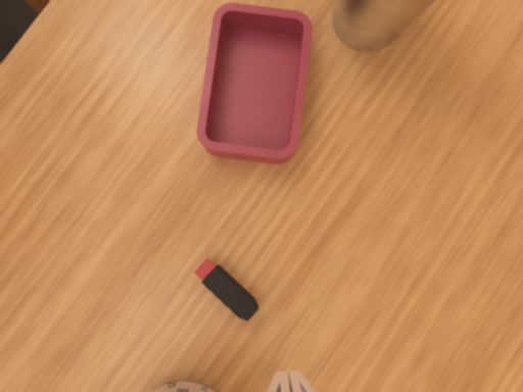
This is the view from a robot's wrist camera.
How far is the tray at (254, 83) from the end effector fingertips? I need it in m. No need to be exact.
Answer:
0.20
How far is the plug from the end effector fingertips? I need it in m. No need to be exact.
Answer:
0.11
How far is the spot at (437, 206) from the end effector fingertips? I need it in m. No need to be exact.
Answer:
0.18
How far is the spot at (186, 137) from the end effector fingertips? I need it in m. No need to be exact.
Answer:
0.18
How far is the spot at (105, 31) from the end effector fingertips? I need it in m. No need to be exact.
Answer:
0.26
